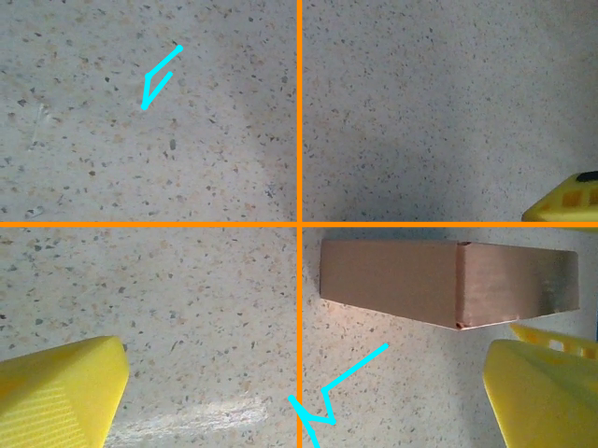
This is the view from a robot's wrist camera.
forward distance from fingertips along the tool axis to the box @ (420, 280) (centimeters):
8.4
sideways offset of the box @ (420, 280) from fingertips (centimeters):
right: 5.9
